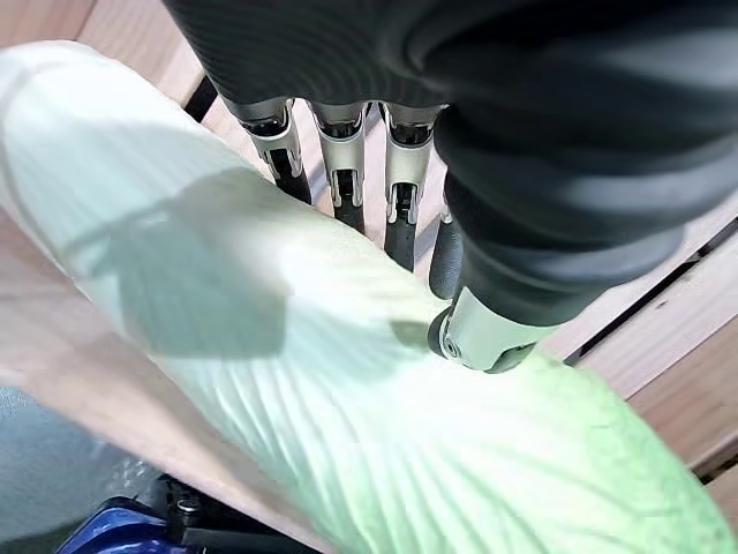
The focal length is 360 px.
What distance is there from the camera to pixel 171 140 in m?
0.131

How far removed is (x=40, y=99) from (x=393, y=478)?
0.561 feet

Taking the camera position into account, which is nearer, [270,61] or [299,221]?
[270,61]

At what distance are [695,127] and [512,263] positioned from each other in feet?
0.096

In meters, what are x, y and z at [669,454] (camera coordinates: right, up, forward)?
(0.108, -0.057, 0.133)

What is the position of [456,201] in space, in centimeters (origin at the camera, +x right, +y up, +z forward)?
(1.5, 1.8, 6.7)

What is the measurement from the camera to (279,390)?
4.43 inches

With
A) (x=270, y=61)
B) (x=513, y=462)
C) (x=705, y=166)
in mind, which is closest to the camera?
(x=705, y=166)

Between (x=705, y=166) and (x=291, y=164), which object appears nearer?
(x=705, y=166)

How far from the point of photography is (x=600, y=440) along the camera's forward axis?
0.120 meters

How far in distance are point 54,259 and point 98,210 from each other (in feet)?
0.072

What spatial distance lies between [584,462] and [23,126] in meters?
0.217

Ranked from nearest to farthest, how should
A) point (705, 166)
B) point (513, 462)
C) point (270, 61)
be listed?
point (705, 166), point (270, 61), point (513, 462)

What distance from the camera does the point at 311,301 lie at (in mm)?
114

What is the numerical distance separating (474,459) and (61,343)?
0.456 feet

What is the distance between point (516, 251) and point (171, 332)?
110 millimetres

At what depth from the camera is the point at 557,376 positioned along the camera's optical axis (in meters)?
0.127

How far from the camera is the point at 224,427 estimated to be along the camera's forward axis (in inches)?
4.64

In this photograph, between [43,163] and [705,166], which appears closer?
[705,166]

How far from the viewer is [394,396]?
10.8 centimetres

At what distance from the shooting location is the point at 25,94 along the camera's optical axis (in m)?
0.123

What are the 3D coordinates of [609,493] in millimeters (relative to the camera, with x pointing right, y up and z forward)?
(73, -61, 114)

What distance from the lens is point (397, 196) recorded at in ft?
0.516
